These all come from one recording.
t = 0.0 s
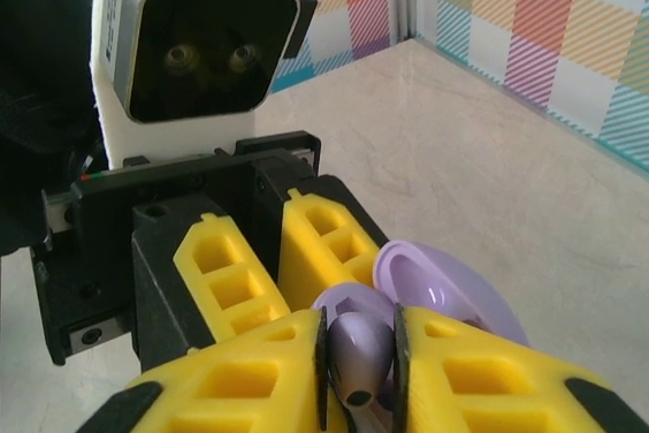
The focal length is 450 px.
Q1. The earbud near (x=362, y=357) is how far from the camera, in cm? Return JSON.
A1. {"result_cm": 8.1}

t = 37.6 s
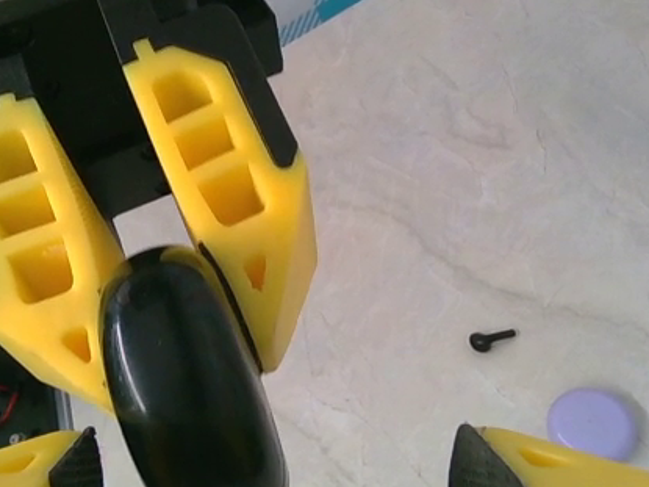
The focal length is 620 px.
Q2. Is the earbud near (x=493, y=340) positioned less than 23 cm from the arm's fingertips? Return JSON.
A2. {"result": false}

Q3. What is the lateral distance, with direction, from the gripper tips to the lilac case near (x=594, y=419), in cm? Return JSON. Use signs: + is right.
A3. {"right_cm": 20.2}

